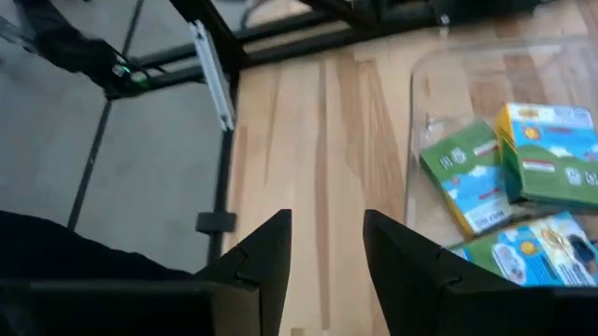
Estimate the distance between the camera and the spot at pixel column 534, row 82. 34.3 centimetres
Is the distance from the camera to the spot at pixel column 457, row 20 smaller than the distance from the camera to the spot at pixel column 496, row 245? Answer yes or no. no
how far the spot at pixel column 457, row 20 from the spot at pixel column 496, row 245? 28.4 centimetres
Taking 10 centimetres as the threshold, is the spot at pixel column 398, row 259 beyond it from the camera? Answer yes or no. no
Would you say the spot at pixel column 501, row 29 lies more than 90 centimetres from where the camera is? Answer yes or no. no
